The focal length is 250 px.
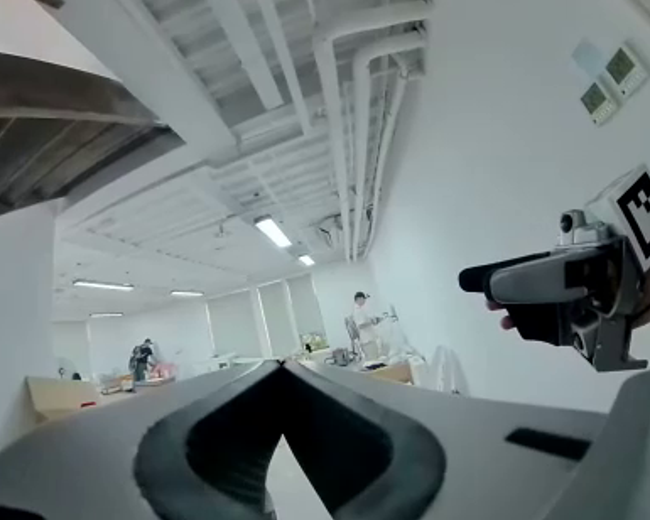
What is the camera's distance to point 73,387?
116.1 cm

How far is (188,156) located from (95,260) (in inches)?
114.70

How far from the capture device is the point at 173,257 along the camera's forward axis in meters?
3.54

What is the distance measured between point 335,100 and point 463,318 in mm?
1569

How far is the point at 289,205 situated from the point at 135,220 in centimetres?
185.3

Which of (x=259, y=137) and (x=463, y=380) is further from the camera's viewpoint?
(x=463, y=380)

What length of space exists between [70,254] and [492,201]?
4254mm

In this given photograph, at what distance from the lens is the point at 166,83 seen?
2.732 ft

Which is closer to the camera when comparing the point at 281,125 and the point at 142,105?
the point at 142,105

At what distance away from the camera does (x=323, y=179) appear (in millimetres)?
2760

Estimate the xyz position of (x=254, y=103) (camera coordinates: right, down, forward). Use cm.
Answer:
(-40.0, -93.1, 131.0)

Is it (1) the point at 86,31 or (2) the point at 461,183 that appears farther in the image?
(2) the point at 461,183

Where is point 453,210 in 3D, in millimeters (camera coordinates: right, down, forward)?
(736, -272, 1395)

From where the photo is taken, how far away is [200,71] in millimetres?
1059

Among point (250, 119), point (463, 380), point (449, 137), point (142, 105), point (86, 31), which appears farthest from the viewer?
point (463, 380)

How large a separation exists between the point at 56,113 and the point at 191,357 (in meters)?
5.40

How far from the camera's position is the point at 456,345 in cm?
189.3

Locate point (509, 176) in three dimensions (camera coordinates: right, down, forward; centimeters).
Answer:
(69.4, -29.3, 84.1)

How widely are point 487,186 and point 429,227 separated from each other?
0.84 metres

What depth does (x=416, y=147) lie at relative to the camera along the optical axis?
62.66 inches

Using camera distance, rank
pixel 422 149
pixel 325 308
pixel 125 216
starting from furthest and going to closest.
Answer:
1. pixel 325 308
2. pixel 125 216
3. pixel 422 149

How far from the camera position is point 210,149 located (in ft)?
4.51

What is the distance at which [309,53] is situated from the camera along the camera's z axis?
3.943ft
